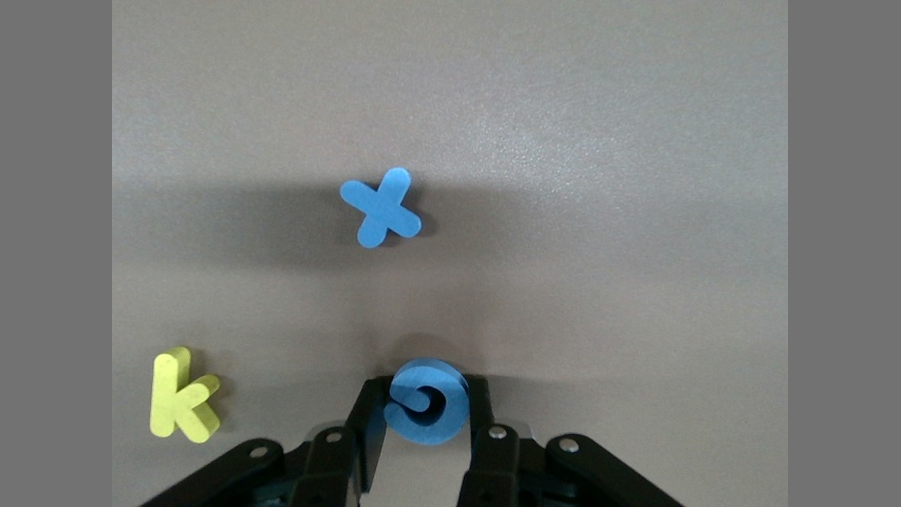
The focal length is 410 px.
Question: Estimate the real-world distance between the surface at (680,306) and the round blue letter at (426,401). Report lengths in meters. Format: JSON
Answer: {"result_m": 0.101}

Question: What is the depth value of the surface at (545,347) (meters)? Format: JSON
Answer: {"result_m": 0.155}

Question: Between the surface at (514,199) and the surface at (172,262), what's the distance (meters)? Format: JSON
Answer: {"result_m": 0.128}

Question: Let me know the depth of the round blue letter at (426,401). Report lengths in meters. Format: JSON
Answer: {"result_m": 0.150}

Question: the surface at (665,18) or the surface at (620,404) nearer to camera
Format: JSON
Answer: {"result": "surface at (665,18)"}

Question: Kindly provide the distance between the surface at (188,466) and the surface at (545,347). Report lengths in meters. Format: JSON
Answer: {"result_m": 0.150}

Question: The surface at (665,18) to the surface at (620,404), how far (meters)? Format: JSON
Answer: {"result_m": 0.140}

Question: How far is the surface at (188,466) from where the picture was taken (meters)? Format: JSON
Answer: {"result_m": 0.162}

